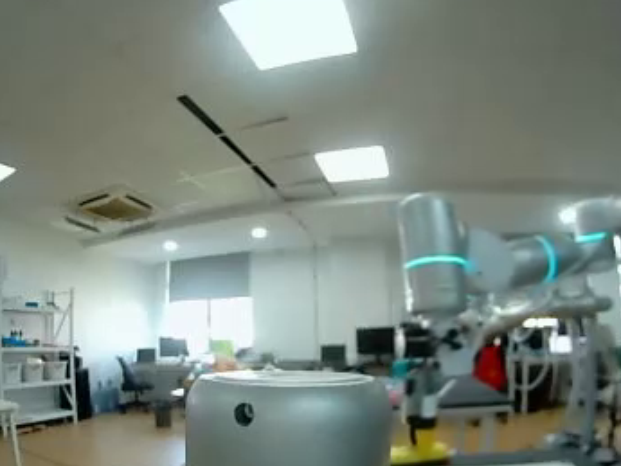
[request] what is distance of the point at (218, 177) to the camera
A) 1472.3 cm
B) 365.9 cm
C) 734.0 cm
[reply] B)
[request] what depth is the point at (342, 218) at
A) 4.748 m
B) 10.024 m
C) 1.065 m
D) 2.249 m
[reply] A)
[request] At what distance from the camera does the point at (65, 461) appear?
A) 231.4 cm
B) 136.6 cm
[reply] A)
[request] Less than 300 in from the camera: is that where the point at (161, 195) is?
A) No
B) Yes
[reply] B)
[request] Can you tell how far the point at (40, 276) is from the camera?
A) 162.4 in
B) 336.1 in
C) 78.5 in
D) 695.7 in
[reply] A)
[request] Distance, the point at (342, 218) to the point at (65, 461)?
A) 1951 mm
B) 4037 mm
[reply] B)
